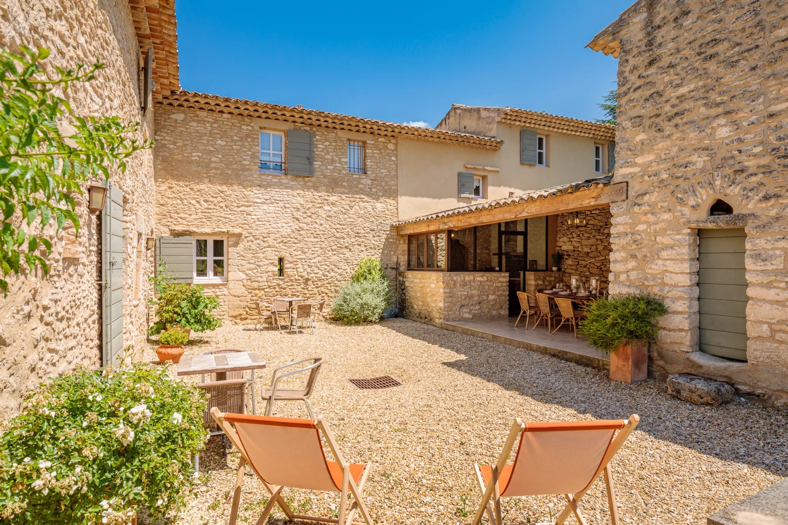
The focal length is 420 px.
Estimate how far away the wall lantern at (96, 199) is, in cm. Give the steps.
Endpoints: (99, 183), (93, 213)
Physical size: about 25.3 cm
Apparent size = sqrt((99 - 93)^2 + (213 - 183)^2) = 31 px
Depth = focal length * physical size / apparent size = 420 * 25.3 / 31 = 342.8 cm
